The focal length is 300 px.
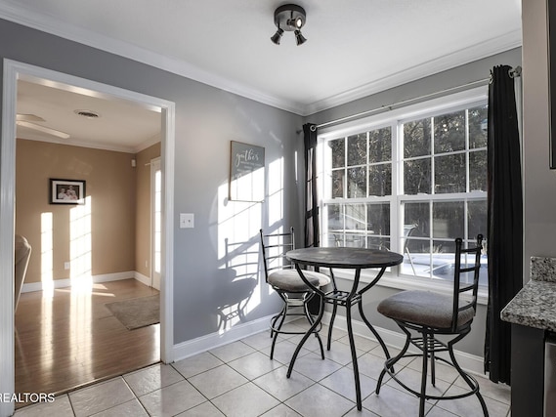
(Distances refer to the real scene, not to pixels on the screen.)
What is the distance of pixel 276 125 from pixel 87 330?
2.99 m

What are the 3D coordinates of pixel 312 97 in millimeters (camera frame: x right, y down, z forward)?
(380, -1237, 3349)

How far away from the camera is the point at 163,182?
2.51 m

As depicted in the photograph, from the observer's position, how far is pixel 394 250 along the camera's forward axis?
285 cm

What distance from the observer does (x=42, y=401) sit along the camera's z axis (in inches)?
76.0

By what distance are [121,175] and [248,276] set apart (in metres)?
3.83

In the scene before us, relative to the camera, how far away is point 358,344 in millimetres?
2799

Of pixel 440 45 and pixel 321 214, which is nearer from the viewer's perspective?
pixel 440 45

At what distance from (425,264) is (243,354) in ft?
5.86

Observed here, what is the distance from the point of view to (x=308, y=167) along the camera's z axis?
3425mm

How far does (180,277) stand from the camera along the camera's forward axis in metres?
2.58

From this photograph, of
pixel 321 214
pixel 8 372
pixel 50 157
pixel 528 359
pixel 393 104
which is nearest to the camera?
pixel 528 359

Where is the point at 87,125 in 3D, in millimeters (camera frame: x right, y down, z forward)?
(-2687, -1170, 4255)

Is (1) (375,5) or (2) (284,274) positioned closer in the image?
(1) (375,5)

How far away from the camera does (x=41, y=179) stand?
15.7ft

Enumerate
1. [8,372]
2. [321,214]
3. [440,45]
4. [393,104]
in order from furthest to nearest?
1. [321,214]
2. [393,104]
3. [440,45]
4. [8,372]

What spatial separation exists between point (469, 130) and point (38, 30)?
3.18 meters

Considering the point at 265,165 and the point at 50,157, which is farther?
the point at 50,157

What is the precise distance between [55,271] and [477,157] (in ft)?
19.5

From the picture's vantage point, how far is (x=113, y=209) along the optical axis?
18.0 ft

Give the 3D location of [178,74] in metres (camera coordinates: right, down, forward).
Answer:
(-0.85, -1.15, 2.58)

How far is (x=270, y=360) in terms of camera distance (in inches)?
97.9

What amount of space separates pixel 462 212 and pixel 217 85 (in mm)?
2422
